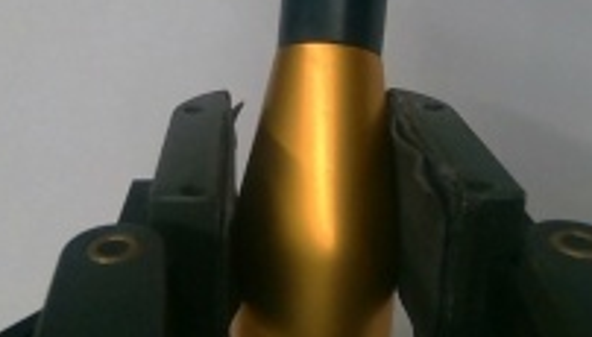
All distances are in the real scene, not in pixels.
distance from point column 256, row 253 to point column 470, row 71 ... 10 centimetres.
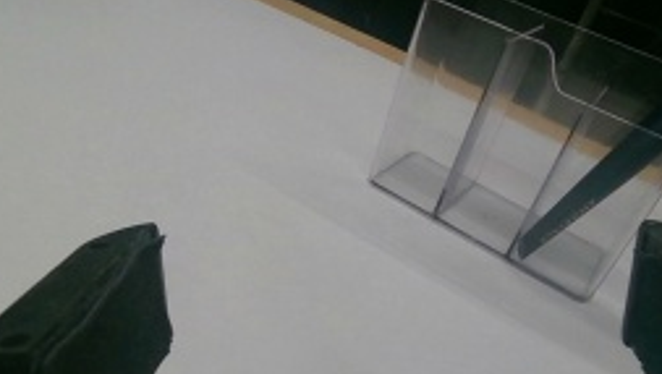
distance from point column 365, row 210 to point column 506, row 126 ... 8 centimetres.
